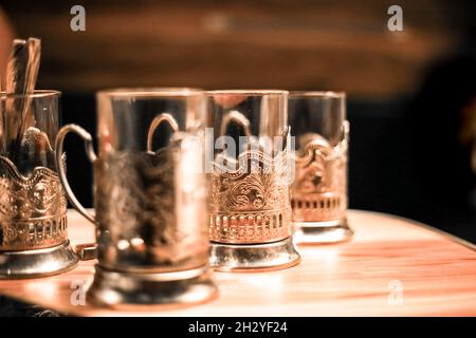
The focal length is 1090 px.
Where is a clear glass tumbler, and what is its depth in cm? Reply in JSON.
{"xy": [147, 196], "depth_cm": 63.5}
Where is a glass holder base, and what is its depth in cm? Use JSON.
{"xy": [151, 288], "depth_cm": 64.2}
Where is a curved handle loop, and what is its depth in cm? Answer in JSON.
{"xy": [61, 166], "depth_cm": 69.1}
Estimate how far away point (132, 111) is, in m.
0.639
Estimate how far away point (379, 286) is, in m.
0.693
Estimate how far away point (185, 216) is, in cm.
64.4
